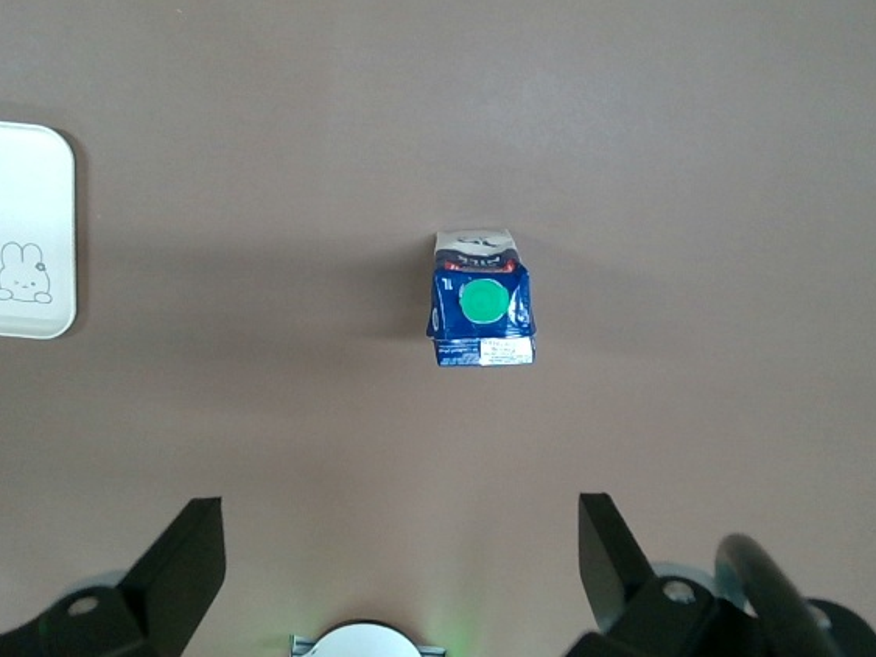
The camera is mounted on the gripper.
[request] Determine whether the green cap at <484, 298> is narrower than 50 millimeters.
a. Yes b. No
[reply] a.
